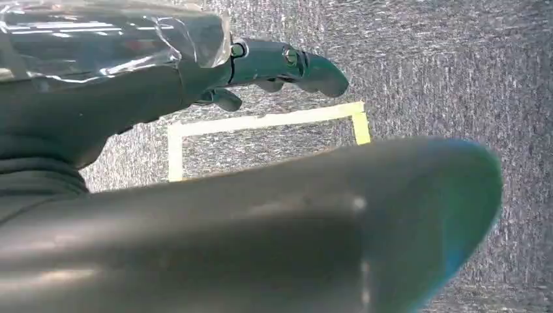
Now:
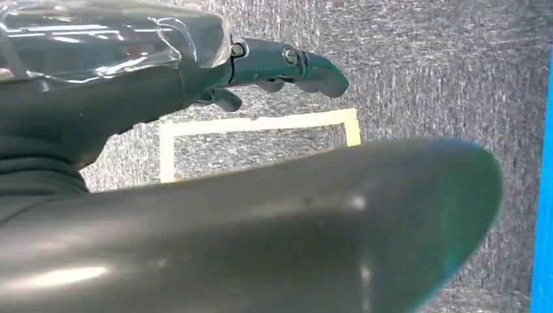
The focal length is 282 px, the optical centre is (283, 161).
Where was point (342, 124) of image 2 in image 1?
[350, 117]
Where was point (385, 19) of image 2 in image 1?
[388, 12]
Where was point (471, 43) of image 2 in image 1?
[477, 30]
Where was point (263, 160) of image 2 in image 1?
[271, 157]
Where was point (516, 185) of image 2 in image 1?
[534, 172]
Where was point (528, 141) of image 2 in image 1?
[544, 126]
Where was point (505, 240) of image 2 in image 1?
[526, 231]
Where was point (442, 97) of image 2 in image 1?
[450, 86]
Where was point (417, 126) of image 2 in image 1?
[426, 116]
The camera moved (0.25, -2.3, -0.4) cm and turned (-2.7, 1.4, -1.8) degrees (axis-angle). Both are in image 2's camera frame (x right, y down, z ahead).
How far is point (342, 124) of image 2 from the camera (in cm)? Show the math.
Match in image 1: (350, 117)
Lens distortion: small
With the camera's turn undone = (350, 117) rotated by (2.7, -1.4, 1.8) degrees = (345, 106)
Shift in y = 106 − 124 = -18 px
Pixels from centre = 106 − 161 = -55 px
Depth = (focal length × move down − pixels from centre × move ahead) / shift = (282 × (-2.3) − (-55) × (-0.4)) / (-18) = (-648.6 − 22) / (-18) = -670.6 / (-18) = 37.3 cm
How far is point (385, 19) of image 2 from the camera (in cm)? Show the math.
Match in image 1: (388, 12)
Lens distortion: small
With the camera's turn undone = (388, 12) rotated by (2.7, -1.4, 1.8) degrees = (388, -1)
Shift in y = -1 − 19 = -20 px
Pixels from centre = -1 − 161 = -162 px
Depth = (focal length × move down − pixels from centre × move ahead) / shift = (282 × (-2.3) − (-162) × (-0.4)) / (-20) = (-648.6 − 64.8) / (-20) = -713.4 / (-20) = 35.7 cm
